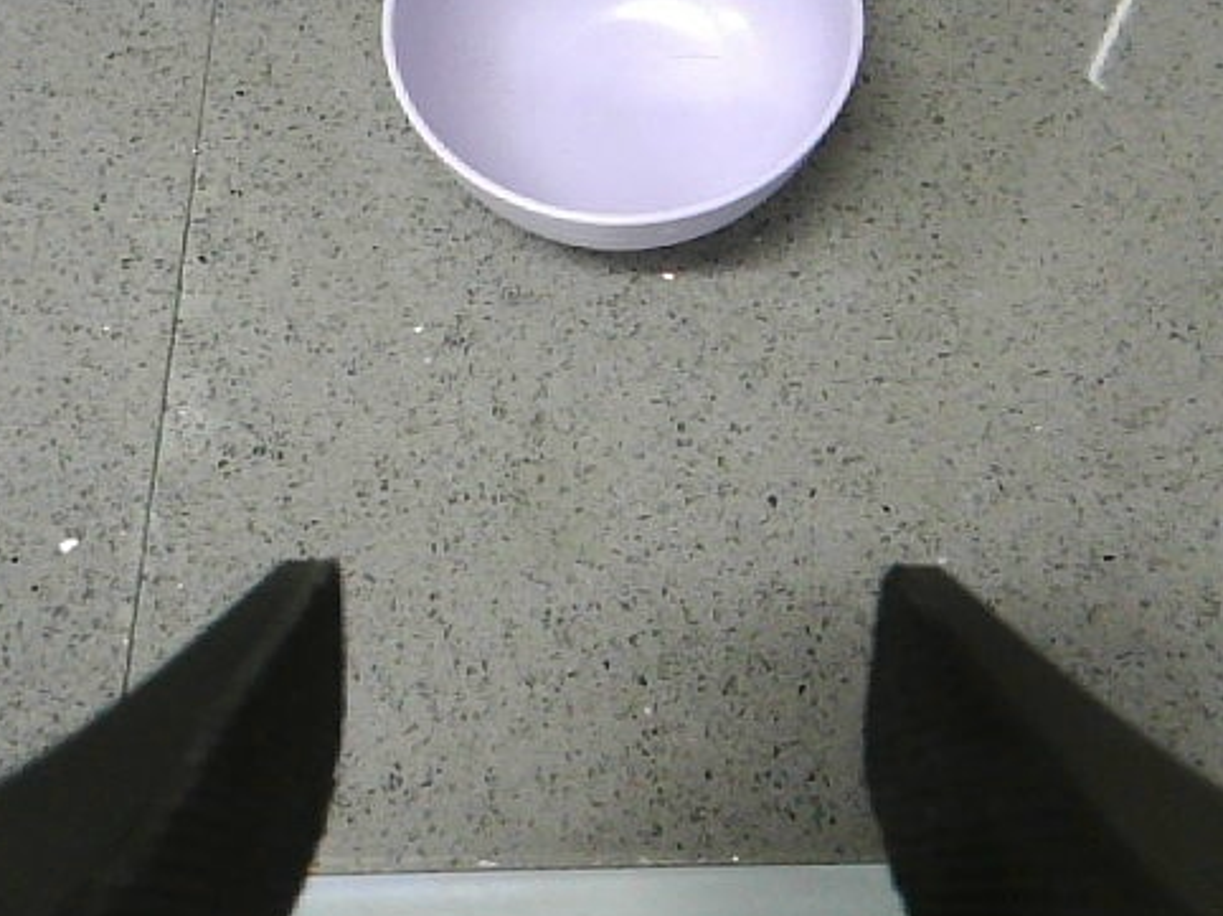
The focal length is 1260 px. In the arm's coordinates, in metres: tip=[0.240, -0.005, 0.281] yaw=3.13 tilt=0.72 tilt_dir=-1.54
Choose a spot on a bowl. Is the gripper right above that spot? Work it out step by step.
Bowl: at (625, 24)
Where the gripper would land: (627, 752)
Gap right in the image ~ -0.003 m
Gap up in the image ~ 0.218 m
Image right, in the arm's axes = (cos(yaw), sin(yaw)) = (cos(3.13), sin(3.13)) = (-1.000, 0.012)
Image up, in the arm's axes = (-sin(yaw), cos(yaw)) = (-0.012, -1.000)
Move = gap right * image right + gap up * image up = -0.003 * (-1.000, 0.012) + 0.218 * (-0.012, -1.000) = (0.000, -0.218) m
Target = tip + move = (0.240, -0.005) + (0.000, -0.218) = (0.240, -0.223) m
Length of the move = sqrt(0.000**2 + (-0.218)**2) = 0.218 m
Lined up (within 0.02 m)? 0.218 >= 0.02, so no
